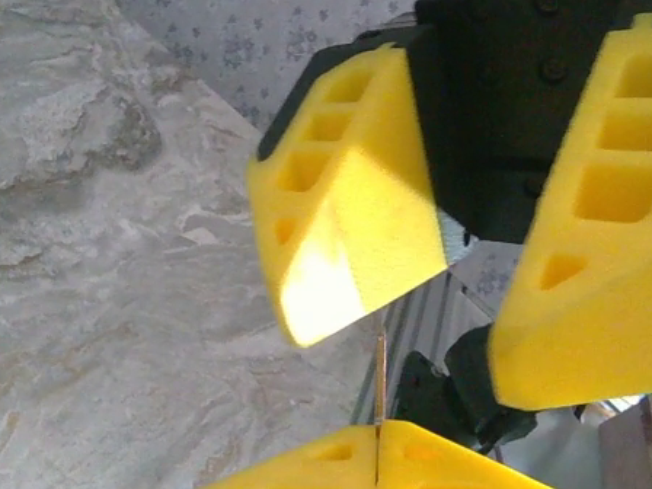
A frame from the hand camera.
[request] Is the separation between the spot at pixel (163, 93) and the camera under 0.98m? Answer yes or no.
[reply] yes
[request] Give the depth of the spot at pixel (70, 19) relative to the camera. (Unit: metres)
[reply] Its depth is about 0.61m.
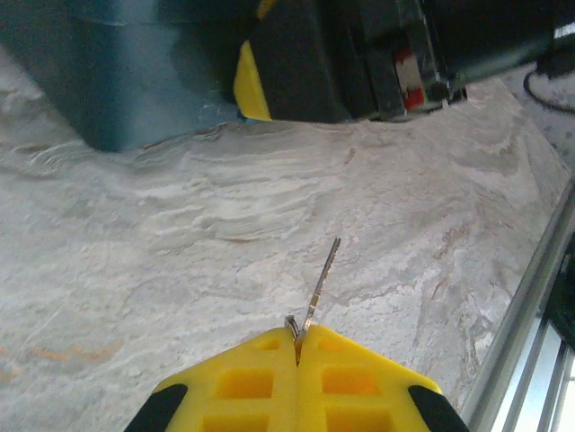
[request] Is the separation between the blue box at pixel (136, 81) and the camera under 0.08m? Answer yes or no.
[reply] no
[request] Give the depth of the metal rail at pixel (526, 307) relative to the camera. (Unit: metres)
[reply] Its depth is about 0.34m.
